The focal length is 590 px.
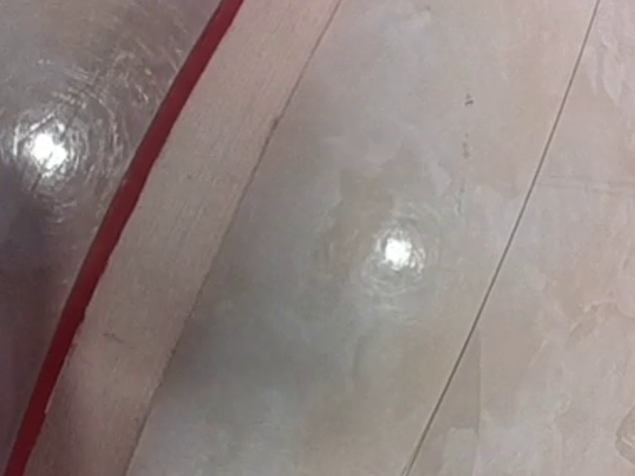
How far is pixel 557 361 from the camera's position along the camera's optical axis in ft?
0.545

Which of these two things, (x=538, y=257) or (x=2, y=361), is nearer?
(x=2, y=361)

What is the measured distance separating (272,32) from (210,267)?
4.9 centimetres

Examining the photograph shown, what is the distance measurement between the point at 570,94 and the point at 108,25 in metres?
0.130

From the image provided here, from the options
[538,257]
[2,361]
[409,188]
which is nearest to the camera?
[2,361]

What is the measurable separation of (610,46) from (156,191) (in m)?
0.155

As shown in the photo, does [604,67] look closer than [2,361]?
No

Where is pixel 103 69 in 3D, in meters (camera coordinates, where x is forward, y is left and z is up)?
(0.100, 0.038, 0.031)

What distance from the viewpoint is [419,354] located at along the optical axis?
0.138 metres

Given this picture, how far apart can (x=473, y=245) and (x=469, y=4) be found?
0.063m

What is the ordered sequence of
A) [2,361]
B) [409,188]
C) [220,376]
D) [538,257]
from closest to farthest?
[2,361] → [220,376] → [409,188] → [538,257]

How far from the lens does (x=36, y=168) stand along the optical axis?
95mm

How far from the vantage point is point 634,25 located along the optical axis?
0.602ft

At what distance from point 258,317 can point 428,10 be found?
0.083 m

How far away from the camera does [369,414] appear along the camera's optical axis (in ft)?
0.432

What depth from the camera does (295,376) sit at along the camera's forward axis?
0.122 m

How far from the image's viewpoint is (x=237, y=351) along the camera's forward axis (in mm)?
115

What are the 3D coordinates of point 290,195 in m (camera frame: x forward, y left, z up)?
(0.120, 0.005, 0.009)

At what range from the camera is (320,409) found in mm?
125

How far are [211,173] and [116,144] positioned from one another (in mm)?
19

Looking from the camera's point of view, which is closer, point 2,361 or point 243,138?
point 2,361

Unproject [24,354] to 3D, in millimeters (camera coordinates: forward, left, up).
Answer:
(95, 52, -20)

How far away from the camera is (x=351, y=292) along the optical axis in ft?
0.420
